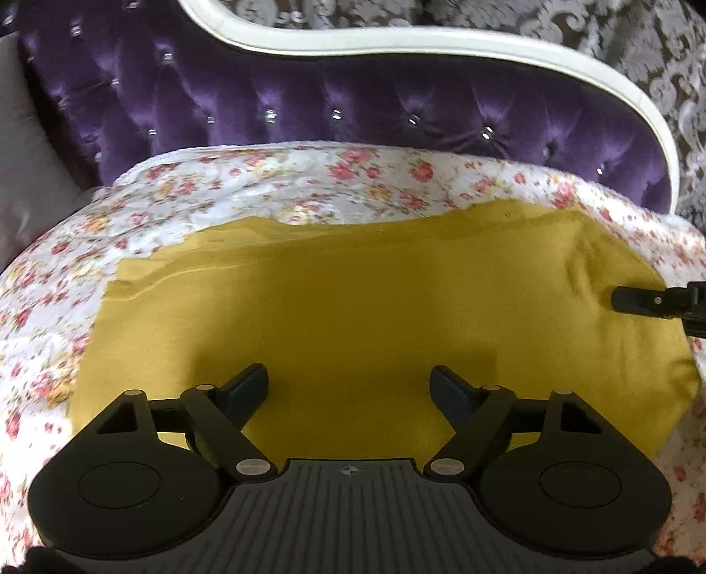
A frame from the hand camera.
More than 10 cm between the camera and the mustard cloth at <375, 318>? True or false? It may not be in the frame, in which case answer "can't see it".
true
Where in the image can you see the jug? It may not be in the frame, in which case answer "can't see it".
can't see it
